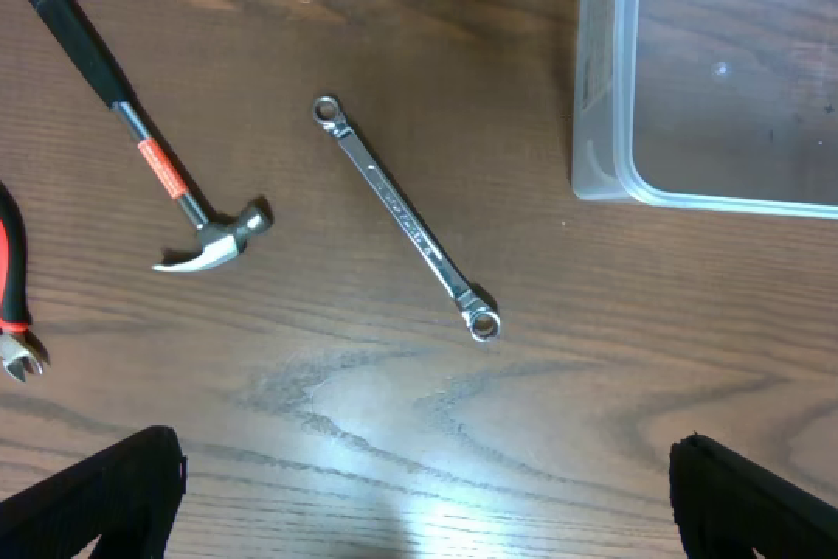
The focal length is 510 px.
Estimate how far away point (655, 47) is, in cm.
29.3
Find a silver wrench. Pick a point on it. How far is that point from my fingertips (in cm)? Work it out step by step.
Where the fingertips would meet: pixel (423, 459), depth ≈ 9.5 cm
Silver wrench: pixel (481, 319), depth ≈ 29.4 cm
Ahead = object depth − fingertip depth = 29.4 − 9.5 = 19.9 cm
Right of the fingertips ≈ 3.2 cm
Down from the fingertips ≈ -1.1 cm
Distance = √(ahead² + right² + down²) = √(19.9² + 3.2² + (-1.1)²) = 20.2 cm
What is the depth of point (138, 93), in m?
0.282
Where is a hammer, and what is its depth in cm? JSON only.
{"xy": [224, 238], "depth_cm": 27.6}
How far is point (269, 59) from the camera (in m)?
0.285
